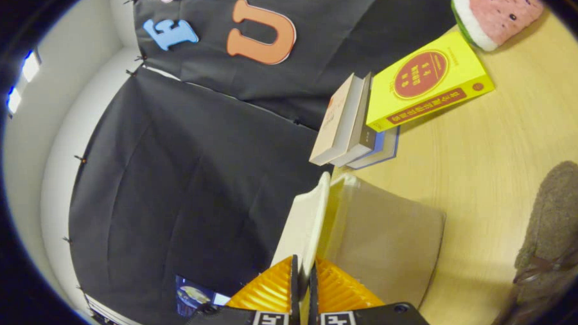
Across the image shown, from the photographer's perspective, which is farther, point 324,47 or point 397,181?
point 324,47

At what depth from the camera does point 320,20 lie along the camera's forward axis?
528 mm

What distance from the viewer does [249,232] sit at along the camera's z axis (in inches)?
41.08

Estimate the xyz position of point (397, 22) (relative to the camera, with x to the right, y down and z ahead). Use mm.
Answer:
(312, -495, 417)

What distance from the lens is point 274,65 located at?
801 millimetres

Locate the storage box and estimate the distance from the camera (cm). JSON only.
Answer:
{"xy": [390, 238], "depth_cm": 15.5}

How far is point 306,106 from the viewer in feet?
3.16

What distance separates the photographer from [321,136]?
1.952 feet

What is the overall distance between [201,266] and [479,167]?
1265 mm

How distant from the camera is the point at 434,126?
313 millimetres

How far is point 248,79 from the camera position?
93.7 centimetres

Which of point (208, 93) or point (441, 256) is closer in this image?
point (441, 256)

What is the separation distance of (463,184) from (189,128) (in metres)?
1.23

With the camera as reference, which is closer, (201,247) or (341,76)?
(341,76)

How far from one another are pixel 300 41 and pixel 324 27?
116mm

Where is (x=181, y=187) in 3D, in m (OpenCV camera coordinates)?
(-0.609, 0.159, 1.046)

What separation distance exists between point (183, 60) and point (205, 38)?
26.9cm

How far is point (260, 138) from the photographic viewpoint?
3.492ft
